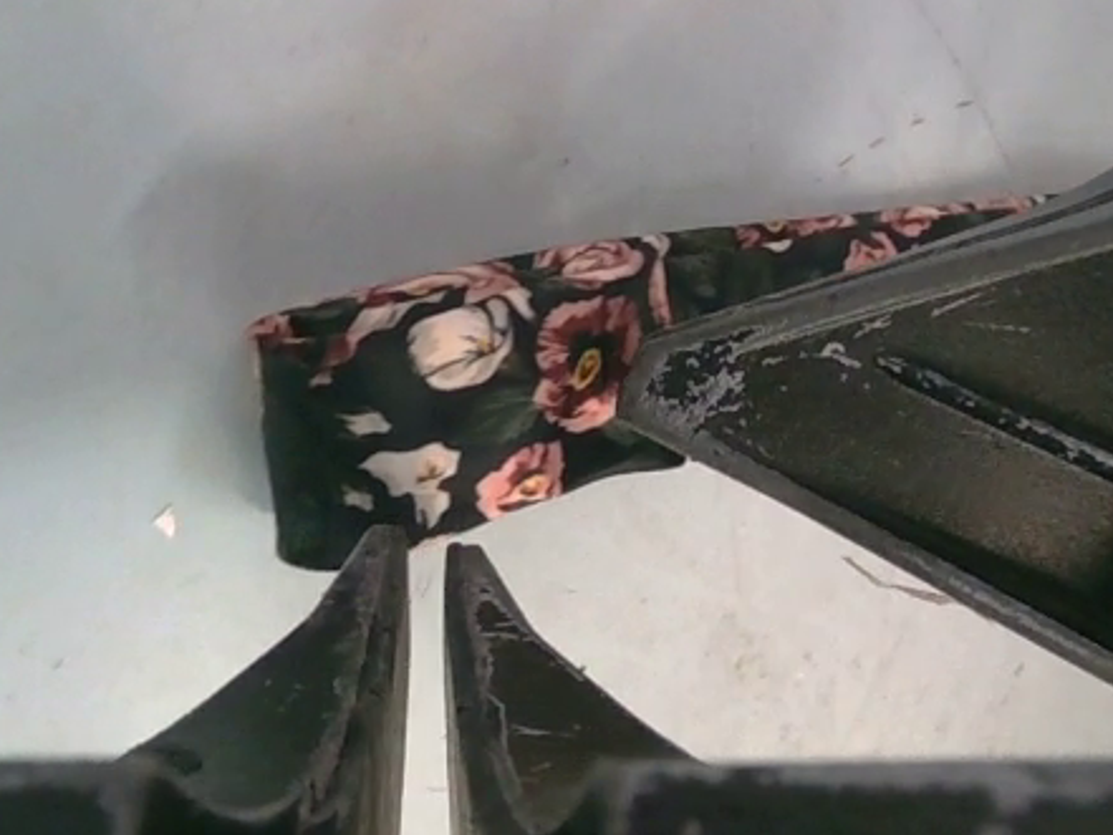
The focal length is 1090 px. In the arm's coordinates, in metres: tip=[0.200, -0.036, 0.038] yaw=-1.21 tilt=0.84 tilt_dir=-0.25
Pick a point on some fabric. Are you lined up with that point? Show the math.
Fabric: pixel (445, 374)
Going straight down, the gripper lands at: (299, 505)
Gap right in the image ≈ 0.009 m
Gap up in the image ≈ 0.026 m
Image right, in the arm's axes = (cos(yaw), sin(yaw)) = (cos(-1.21), sin(-1.21)) = (0.353, -0.936)
Image up, in the arm's axes = (-sin(yaw), cos(yaw)) = (0.936, 0.353)
Move = gap right * image right + gap up * image up = 0.009 * (0.353, -0.936) + 0.026 * (0.936, 0.353) = (0.028, 0.001) m
Target = tip + move = (0.200, -0.036) + (0.028, 0.001) = (0.228, -0.035) m
Length of the move = sqrt(0.028^2 + 0.001^2) = 0.028 m
Lined up (within 0.02 m)? 0.028 >= 0.02, so no
